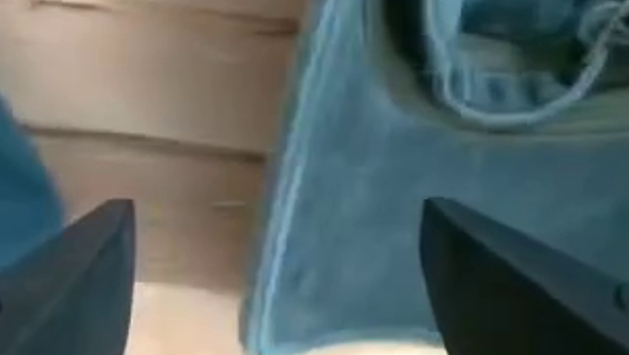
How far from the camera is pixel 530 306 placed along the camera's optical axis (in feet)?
0.263

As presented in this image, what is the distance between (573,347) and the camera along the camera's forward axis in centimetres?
7.3

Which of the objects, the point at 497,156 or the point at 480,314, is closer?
the point at 480,314

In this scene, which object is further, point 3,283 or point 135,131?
point 135,131

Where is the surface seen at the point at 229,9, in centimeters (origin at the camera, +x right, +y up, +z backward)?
(-2.3, 4.5, -17.7)

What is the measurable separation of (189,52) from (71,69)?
0.105ft

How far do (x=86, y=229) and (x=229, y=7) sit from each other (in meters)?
0.103

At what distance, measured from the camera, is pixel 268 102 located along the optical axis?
0.189 meters

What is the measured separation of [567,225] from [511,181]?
2.3 centimetres

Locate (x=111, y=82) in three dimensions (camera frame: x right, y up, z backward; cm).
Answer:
(-5.5, 2.6, -17.4)

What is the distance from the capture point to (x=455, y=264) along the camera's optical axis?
3.79 inches

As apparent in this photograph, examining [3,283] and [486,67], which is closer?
[3,283]

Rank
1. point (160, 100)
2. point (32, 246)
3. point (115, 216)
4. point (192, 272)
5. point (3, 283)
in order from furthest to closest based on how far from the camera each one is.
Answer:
1. point (192, 272)
2. point (160, 100)
3. point (32, 246)
4. point (115, 216)
5. point (3, 283)

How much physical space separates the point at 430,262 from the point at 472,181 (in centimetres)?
9.6

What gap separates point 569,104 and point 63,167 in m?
0.138

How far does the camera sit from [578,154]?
0.650ft

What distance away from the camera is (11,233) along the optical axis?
0.153 meters

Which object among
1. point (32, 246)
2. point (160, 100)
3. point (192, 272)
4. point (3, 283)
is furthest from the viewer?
point (192, 272)

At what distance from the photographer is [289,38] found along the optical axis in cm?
18.4

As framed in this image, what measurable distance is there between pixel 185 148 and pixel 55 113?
0.037 metres

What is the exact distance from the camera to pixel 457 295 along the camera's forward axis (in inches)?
3.79

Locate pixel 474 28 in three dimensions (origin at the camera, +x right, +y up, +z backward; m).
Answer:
(0.044, 0.042, -0.190)

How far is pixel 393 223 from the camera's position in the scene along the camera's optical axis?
0.188m
